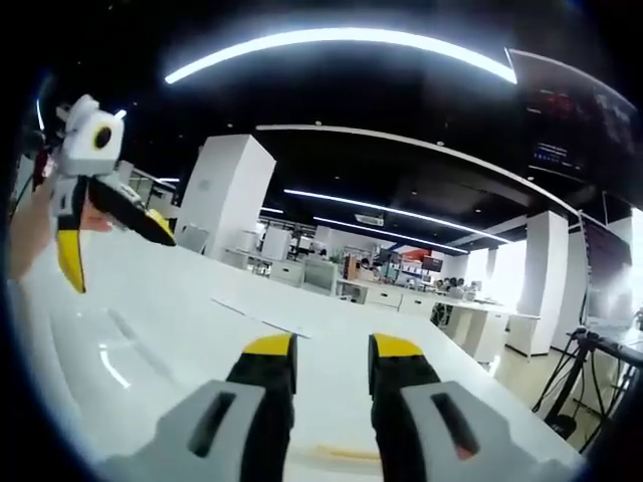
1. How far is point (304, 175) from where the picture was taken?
431.3 cm.
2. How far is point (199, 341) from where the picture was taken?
27.1 cm.
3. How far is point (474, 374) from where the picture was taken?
33.5 cm.
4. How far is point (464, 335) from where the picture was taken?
241.8 cm.
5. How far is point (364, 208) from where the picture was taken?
474.3 cm.
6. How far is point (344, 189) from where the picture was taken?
454.1 cm.
